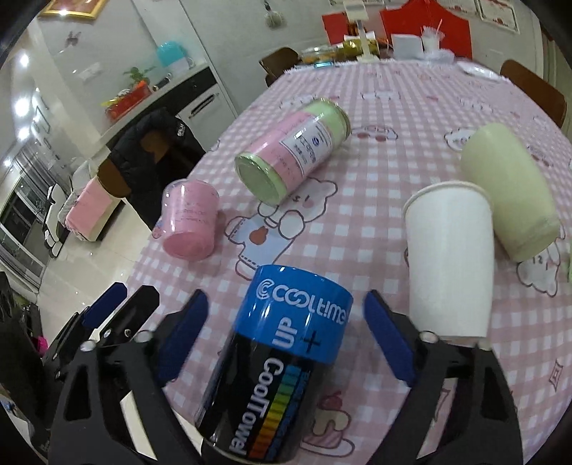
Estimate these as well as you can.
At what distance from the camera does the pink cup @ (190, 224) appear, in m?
Around 0.194 m
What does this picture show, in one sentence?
A robot gripper reaches over a table with a patterned pink cloth, where several colourful cups and cylindrical containers are spread out.
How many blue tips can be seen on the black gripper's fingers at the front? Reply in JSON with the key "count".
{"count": 2}
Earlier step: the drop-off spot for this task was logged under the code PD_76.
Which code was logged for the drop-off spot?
The drop-off spot was logged under the code PD_76.
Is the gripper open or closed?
It is open.
